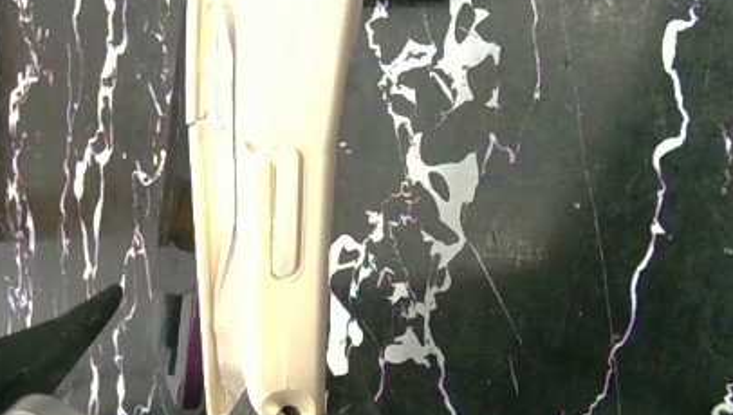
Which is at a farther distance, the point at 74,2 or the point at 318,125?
the point at 74,2

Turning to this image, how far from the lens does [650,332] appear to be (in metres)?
0.171

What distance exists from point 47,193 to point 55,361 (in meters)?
0.217

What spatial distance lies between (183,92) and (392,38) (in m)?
0.122

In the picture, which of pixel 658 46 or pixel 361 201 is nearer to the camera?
pixel 658 46

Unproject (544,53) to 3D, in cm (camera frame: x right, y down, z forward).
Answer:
(4.2, -3.6, 19.1)

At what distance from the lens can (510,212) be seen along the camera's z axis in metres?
0.200

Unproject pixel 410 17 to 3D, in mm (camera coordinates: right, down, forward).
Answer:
(12, -52, 224)

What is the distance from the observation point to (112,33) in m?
0.369

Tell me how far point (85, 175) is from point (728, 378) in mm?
331

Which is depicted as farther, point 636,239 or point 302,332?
point 636,239

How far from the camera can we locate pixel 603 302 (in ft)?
0.591

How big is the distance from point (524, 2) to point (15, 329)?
439 millimetres

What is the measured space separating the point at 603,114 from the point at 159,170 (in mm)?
215

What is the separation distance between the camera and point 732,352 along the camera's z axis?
0.158 meters

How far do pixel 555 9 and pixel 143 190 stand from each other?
8.75 inches

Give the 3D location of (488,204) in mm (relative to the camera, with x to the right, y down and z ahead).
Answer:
(31, 0, 205)

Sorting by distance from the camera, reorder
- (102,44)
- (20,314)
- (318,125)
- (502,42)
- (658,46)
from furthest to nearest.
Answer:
1. (20,314)
2. (102,44)
3. (502,42)
4. (658,46)
5. (318,125)

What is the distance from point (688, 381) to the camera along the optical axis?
16.5 centimetres

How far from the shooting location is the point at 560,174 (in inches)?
7.41

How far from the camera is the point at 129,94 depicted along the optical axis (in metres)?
0.360

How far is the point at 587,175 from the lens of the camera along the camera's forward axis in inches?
7.19

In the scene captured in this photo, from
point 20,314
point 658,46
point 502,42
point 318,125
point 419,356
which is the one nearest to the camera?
point 318,125
